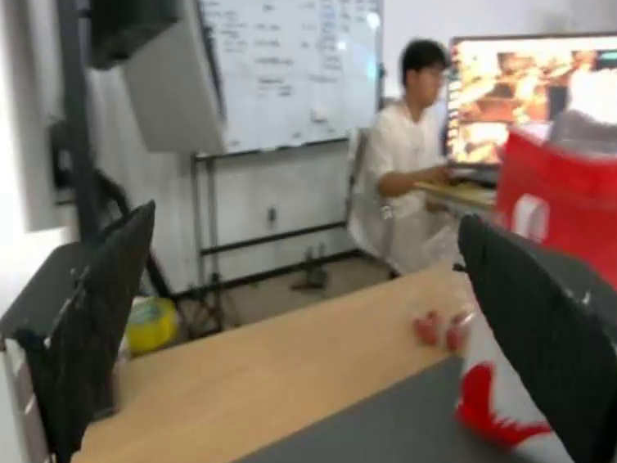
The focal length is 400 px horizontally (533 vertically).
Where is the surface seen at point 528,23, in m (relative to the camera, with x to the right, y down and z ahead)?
(2.285, -1.638, 4.318)

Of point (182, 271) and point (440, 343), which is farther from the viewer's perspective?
point (182, 271)

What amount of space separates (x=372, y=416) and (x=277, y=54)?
2.738m

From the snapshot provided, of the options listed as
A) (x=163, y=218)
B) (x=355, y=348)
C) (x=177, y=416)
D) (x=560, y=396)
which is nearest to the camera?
(x=560, y=396)

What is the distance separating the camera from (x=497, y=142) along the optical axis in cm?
151.3

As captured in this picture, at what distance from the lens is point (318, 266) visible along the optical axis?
3.488 m

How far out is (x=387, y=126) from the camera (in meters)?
2.253

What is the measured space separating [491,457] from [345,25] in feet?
10.383

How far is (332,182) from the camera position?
11.886 ft

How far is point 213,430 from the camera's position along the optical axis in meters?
0.501

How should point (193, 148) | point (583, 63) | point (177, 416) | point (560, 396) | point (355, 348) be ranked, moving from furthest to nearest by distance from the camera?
point (193, 148), point (583, 63), point (355, 348), point (177, 416), point (560, 396)

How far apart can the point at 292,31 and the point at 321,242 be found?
4.431ft

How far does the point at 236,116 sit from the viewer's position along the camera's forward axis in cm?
285.5

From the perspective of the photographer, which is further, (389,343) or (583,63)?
(583,63)

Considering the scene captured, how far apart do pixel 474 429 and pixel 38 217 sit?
2.365 feet

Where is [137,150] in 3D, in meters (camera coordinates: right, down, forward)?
(-1.195, -0.426, 2.672)

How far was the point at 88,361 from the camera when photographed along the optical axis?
8.5 cm

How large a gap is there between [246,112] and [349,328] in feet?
7.768

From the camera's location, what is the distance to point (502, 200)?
1.410 feet

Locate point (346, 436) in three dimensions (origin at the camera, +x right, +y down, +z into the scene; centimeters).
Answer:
(4.6, 19.0, 49.8)

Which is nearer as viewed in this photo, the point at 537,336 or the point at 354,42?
the point at 537,336

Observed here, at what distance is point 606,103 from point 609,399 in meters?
0.615

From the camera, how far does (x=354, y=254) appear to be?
3.759 m
